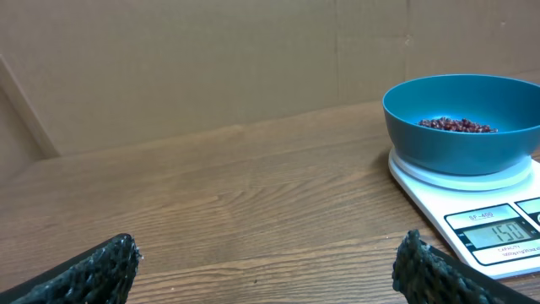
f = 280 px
The estimated width of the display at (x=499, y=233) is 19 millimeters.
Physically, the display at (x=499, y=233) is about 50 millimeters in length.
The vector from the white scale at (x=481, y=208) to the round deep blue plastic bowl at (x=495, y=100) has a length of 159 millimeters.
The display at (x=499, y=233) lies at roughly 250 millimeters from the camera.
As far as I can tell, the round deep blue plastic bowl is 344 millimeters from the camera.
